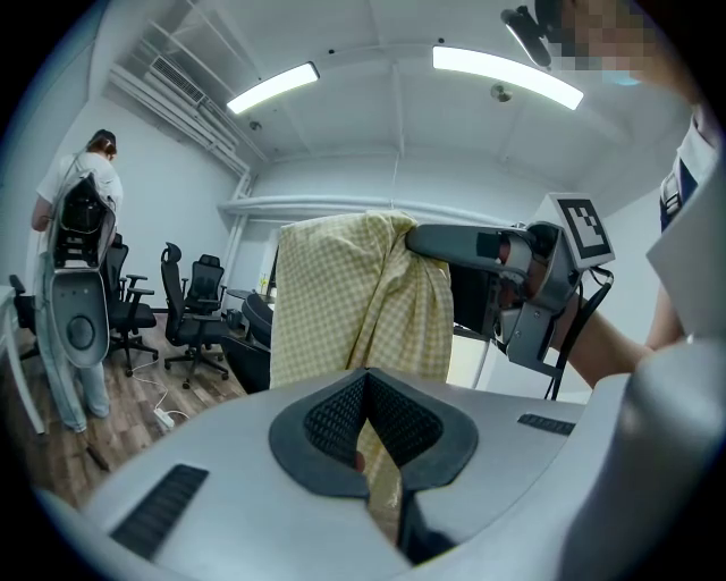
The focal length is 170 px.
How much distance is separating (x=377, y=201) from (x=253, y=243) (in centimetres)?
260.6

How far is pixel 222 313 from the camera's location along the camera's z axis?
2986mm

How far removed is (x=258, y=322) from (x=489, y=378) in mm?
2879

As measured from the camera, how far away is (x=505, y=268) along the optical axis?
11.8 centimetres

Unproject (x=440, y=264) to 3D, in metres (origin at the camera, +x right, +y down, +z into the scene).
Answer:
(0.075, -0.022, 0.158)

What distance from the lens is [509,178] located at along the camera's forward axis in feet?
6.044

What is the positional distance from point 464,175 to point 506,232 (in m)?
2.822

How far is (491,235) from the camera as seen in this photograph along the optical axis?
11.8 cm

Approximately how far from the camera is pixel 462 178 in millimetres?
2026

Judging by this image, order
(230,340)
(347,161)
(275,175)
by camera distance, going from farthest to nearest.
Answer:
1. (275,175)
2. (347,161)
3. (230,340)

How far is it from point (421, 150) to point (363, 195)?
122.8 centimetres

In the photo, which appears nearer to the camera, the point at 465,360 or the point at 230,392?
the point at 230,392

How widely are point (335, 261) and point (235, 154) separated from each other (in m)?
4.135

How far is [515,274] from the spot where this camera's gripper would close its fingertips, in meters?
0.135

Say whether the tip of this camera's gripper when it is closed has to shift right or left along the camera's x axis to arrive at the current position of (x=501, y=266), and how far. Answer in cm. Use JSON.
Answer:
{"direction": "right", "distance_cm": 10.5}

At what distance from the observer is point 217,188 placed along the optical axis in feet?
7.863

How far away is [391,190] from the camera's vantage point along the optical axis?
2.258 meters

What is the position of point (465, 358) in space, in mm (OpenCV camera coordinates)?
(1516, 1054, 2230)

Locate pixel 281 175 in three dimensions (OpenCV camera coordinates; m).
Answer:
(-1.605, -2.203, 2.827)

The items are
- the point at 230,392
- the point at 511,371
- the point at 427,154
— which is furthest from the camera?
the point at 427,154

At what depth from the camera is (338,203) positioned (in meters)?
1.942

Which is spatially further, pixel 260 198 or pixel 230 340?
pixel 260 198

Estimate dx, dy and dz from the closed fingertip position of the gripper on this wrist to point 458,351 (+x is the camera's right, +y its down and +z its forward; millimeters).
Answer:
(1399, 893, 2155)

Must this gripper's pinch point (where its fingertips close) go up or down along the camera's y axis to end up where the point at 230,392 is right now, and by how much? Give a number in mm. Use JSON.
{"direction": "down", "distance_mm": 956}

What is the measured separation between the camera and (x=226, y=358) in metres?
0.419

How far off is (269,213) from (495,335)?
11.069 ft

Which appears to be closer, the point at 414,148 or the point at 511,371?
the point at 511,371
